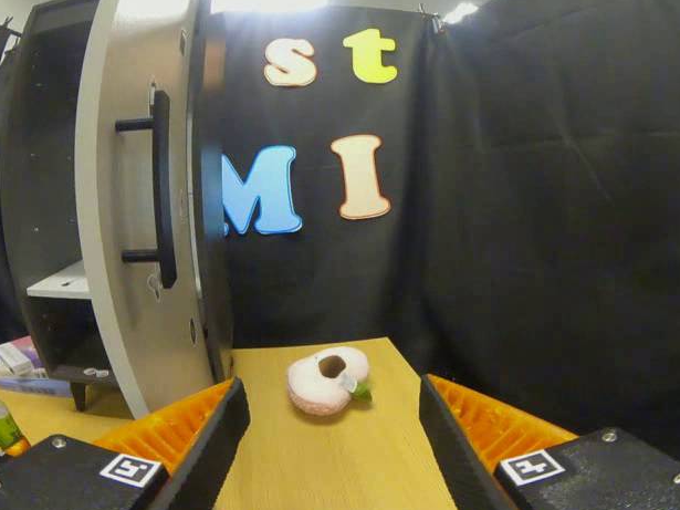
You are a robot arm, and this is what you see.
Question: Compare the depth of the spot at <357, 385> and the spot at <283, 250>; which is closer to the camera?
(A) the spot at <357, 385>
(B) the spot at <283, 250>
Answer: A

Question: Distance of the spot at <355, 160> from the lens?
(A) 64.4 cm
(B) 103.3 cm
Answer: B

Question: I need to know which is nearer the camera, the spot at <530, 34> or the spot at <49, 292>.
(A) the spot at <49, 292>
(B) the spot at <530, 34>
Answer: A

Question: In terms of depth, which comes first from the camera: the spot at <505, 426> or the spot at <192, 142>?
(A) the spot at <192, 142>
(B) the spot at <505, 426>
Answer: B

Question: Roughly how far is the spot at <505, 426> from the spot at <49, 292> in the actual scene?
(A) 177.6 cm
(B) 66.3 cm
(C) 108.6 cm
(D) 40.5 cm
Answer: B

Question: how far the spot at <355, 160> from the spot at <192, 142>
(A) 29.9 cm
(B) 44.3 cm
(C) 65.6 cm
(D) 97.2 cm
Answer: C

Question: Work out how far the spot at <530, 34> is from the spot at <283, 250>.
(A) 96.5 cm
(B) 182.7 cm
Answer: A

